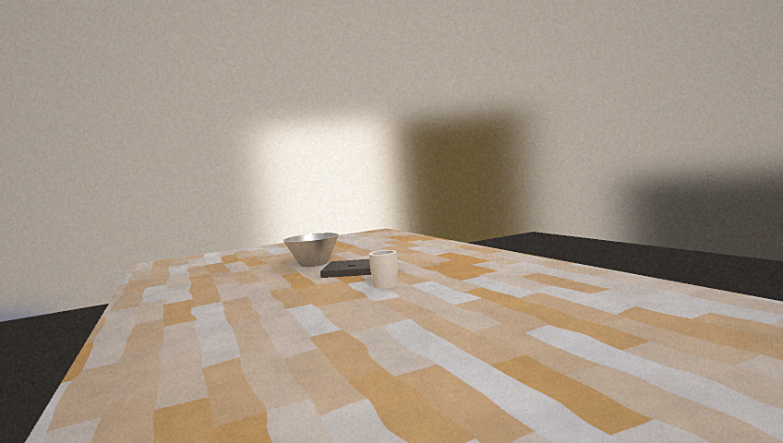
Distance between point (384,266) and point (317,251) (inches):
10.2 inches
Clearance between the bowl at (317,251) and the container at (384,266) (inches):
8.0 inches
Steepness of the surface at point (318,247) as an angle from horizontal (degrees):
63 degrees
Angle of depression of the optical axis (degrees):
6 degrees
